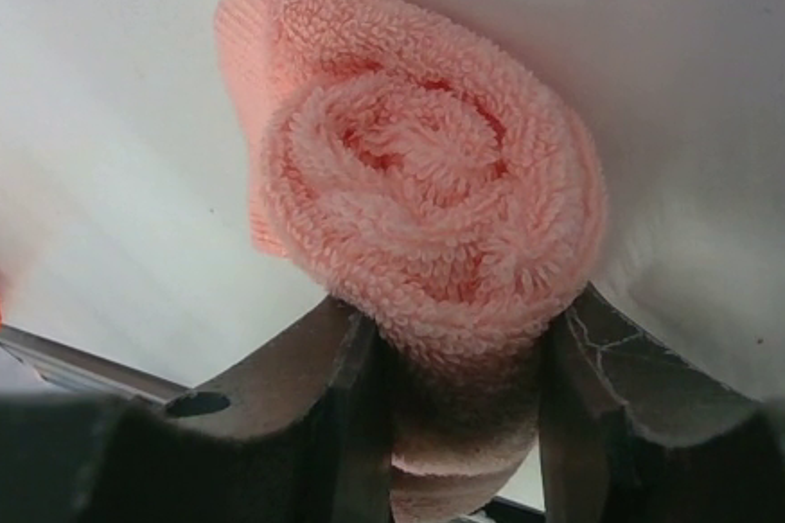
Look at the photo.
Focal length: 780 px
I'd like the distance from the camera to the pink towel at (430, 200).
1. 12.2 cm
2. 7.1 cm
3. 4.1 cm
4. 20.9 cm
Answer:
1
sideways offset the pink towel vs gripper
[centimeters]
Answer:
Left: 0.6 cm.
